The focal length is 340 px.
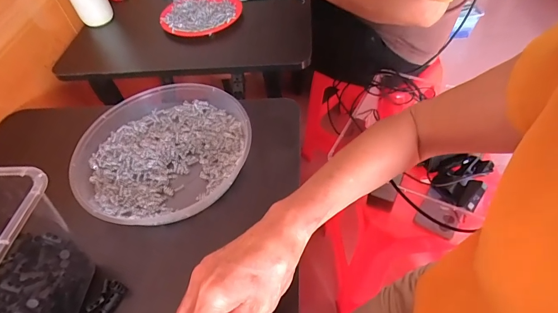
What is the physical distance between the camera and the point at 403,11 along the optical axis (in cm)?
66.5

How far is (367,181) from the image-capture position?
33.4 cm

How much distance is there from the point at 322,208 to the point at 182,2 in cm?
62.7

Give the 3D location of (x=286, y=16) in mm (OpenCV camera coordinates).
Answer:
(16, -302, 729)

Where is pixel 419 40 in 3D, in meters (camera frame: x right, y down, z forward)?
(0.337, -0.278, 0.811)

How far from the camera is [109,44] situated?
0.759m

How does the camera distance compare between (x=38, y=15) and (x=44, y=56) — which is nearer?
(x=44, y=56)

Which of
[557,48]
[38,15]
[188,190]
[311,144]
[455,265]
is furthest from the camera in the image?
[311,144]

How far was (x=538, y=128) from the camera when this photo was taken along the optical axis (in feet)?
0.757

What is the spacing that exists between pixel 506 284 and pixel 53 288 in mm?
385

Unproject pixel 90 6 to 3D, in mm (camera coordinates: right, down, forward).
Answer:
(-390, -311, 699)

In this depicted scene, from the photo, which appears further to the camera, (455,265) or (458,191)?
(458,191)

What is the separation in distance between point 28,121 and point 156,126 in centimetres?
24.2

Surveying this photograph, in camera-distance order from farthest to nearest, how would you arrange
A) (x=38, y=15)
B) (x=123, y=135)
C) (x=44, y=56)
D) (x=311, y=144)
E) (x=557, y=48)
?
(x=311, y=144)
(x=38, y=15)
(x=44, y=56)
(x=123, y=135)
(x=557, y=48)

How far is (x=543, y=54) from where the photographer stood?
23.4 cm

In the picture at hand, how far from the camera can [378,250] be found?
2.340ft

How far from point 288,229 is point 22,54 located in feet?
2.083

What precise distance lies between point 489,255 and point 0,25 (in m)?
0.953

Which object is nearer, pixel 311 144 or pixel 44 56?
pixel 44 56

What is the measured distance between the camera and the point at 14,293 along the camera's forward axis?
0.305 meters

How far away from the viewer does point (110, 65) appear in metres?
0.766

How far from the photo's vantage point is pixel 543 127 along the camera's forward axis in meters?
0.228

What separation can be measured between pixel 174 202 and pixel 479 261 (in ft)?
1.097
